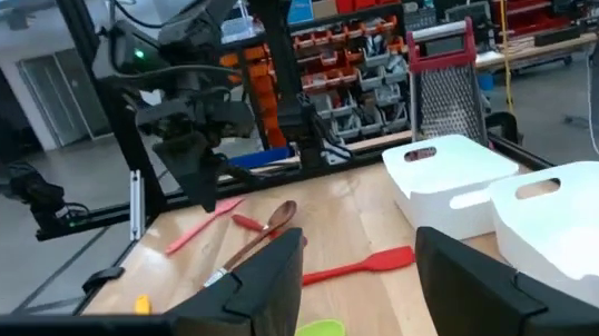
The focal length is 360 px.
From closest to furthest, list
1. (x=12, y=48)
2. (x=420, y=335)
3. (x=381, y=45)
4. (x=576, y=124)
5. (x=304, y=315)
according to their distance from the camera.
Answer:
1. (x=420, y=335)
2. (x=304, y=315)
3. (x=381, y=45)
4. (x=576, y=124)
5. (x=12, y=48)

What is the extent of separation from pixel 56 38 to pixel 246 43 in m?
3.448

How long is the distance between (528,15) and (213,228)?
4.552 metres

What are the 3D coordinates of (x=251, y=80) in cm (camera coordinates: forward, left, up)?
(267.1, 34.7, 63.3)

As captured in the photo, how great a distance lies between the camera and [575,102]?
319.8cm

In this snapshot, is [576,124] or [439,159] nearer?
[439,159]

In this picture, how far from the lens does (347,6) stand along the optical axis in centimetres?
215.6

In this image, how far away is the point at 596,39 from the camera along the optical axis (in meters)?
2.189

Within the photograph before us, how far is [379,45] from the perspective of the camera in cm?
220.6

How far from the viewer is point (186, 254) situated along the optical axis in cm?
61.0

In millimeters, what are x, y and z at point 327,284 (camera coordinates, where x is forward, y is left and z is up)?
(441, -36, -144)

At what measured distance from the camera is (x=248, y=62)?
2.637m

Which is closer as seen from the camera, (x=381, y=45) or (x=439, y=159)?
(x=439, y=159)

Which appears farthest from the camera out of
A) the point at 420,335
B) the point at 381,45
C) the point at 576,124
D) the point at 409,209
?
the point at 576,124

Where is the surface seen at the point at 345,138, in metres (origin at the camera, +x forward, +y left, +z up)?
(2.337, -0.303, 0.190)

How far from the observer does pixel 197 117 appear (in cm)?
46.5

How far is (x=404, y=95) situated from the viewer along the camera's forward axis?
7.391 feet

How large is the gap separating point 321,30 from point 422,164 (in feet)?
6.085

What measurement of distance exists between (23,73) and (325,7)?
4407mm

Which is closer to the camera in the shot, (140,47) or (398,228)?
(140,47)

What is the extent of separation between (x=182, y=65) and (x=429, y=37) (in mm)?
420

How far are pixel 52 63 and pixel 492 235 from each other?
5.819m

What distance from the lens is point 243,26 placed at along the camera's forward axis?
266.4 centimetres
